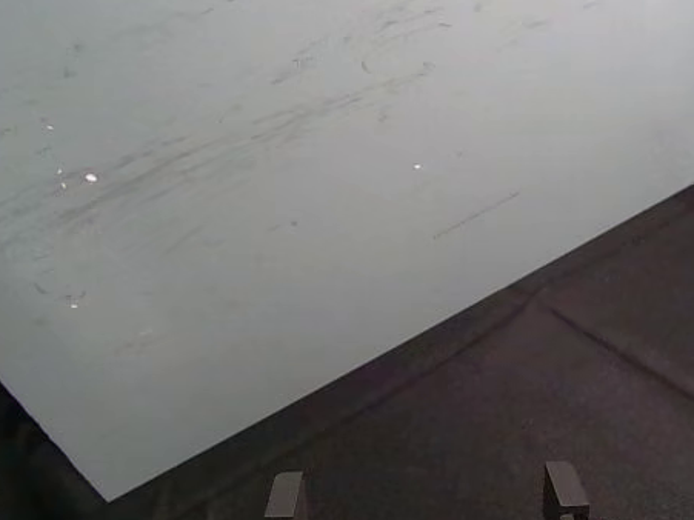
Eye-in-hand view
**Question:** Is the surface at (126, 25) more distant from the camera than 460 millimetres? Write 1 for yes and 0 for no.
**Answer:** 1

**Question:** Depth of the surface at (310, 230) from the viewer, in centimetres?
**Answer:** It's 68.3 centimetres away.

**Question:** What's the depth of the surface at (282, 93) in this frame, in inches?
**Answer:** Looks like 25.0 inches.

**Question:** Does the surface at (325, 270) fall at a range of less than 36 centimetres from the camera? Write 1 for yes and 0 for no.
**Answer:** 0

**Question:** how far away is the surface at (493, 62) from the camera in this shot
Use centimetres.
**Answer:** About 66.9 centimetres from the camera.

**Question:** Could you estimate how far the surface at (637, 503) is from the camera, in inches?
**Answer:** Depth: 12.7 inches.

